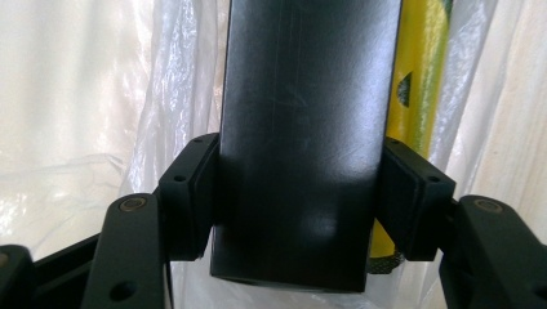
Of the surface at [370, 231] and the surface at [468, 71], which one is farther from the camera? Answer in a sentence.
Of the surface at [468, 71] and the surface at [370, 231], the more distant from the viewpoint is the surface at [468, 71].

depth from camera for the surface at [318, 21]
[mm] A rough figure will do. Answer in a sentence.
The distance from the camera to the surface at [318, 21] is 83 millimetres.

The surface at [288, 83] is how far from the camera (mm)? A rough figure will do. Answer in a sentence.
The distance from the camera to the surface at [288, 83] is 86 millimetres.

What is the depth value of the surface at [27, 169] (mm)? A rough figure will do. Answer in a sentence.
The estimated depth of the surface at [27, 169] from the camera is 146 millimetres.

How far apart, point to point, are the surface at [298, 67] and the surface at [114, 210] (mm)? A rough figure will do. Answer in a sentence.
The direct distance between the surface at [298, 67] and the surface at [114, 210] works out to 64 millimetres.

Camera distance of the surface at [298, 67] (mm)? A rough figure will do. Answer in a sentence.
Seen from the camera, the surface at [298, 67] lies at a depth of 85 millimetres.

